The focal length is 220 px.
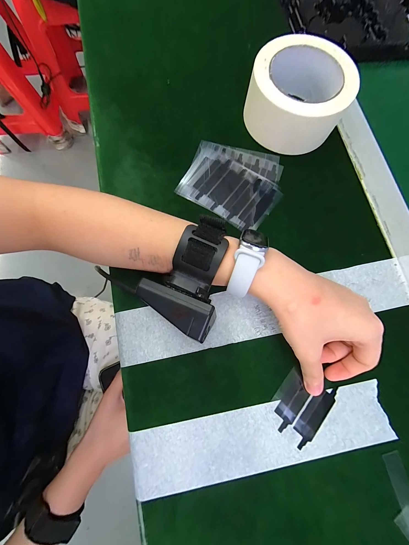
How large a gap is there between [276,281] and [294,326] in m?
0.039

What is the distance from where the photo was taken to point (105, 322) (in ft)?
1.217

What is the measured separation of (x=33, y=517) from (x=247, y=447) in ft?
0.856

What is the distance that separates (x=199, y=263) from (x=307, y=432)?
0.182 m

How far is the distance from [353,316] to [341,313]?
11mm

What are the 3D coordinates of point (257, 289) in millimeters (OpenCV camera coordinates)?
(41, 13, 165)

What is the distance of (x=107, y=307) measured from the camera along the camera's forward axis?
0.408 m

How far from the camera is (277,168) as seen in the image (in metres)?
0.266

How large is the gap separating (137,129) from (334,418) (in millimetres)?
385

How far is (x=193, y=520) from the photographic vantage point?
0.177m

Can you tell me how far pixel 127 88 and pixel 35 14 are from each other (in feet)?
2.807

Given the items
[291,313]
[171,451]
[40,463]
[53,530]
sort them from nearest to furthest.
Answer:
[291,313] < [171,451] < [53,530] < [40,463]

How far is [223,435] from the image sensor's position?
0.631 feet

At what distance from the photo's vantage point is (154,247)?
174 millimetres

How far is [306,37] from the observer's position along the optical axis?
0.243m

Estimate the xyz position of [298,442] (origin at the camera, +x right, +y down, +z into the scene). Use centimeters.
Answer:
(8.4, 15.1, 19.3)

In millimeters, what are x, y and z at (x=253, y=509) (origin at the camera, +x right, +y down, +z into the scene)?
(41, 201, 183)

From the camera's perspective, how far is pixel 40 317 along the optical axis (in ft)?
0.903

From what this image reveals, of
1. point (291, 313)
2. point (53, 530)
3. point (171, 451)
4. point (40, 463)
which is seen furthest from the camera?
point (40, 463)

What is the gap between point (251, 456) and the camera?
19.0 centimetres

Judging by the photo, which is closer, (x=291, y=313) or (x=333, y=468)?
(x=291, y=313)

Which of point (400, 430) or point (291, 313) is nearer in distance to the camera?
point (291, 313)

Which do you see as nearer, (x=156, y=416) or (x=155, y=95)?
(x=156, y=416)
